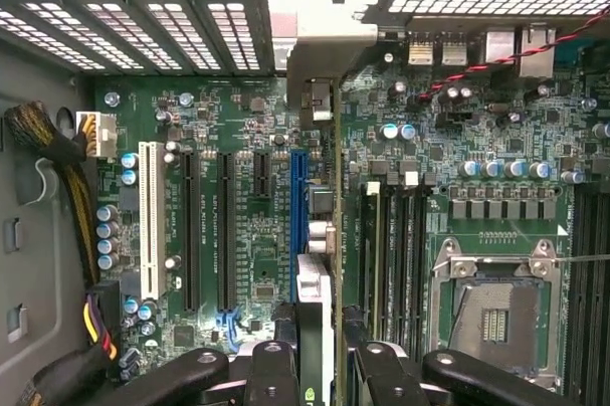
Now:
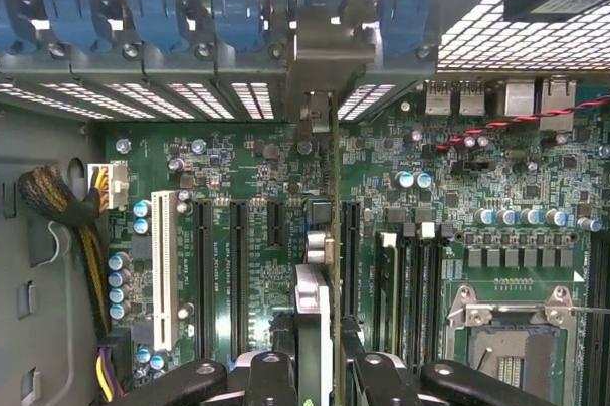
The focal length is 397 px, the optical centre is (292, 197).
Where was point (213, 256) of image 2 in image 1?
[200, 208]
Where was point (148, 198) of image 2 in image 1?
[136, 150]
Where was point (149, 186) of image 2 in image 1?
[137, 138]
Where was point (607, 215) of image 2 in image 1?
[590, 168]
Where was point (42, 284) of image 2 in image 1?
[29, 224]
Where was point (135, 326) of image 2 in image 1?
[123, 278]
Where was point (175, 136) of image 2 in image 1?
[163, 90]
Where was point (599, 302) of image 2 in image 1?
[582, 255]
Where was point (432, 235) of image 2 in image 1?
[416, 184]
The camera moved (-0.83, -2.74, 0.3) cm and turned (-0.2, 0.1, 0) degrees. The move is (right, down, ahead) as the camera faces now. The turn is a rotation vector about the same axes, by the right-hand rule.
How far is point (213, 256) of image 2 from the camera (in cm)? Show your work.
In image 1: (200, 208)
Lens distortion: small
Corrected for the turn = (200, 208) rotated by (0.2, -0.1, 0) degrees = (199, 207)
Shift in y = 207 - 256 = -49 px
Pixels from centre = 207 - 197 = 10 px
Depth = (focal length * move down - pixels from centre * move ahead) / shift = (397 * (-2.74) - 10 * 0.3) / (-49) = (-1087.78 - 3) / (-49) = -1090.78 / (-49) = 22.3 cm
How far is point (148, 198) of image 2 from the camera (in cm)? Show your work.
In image 1: (136, 150)
Lens distortion: small
Corrected for the turn = (136, 150) rotated by (0.2, -0.1, 0) degrees = (135, 149)
Shift in y = 149 - 198 = -49 px
Pixels from centre = 149 - 197 = -48 px
Depth = (focal length * move down - pixels from centre * move ahead) / shift = (397 * (-2.74) - (-48) * 0.3) / (-49) = (-1087.78 - (-14.4)) / (-49) = -1073.38 / (-49) = 21.9 cm
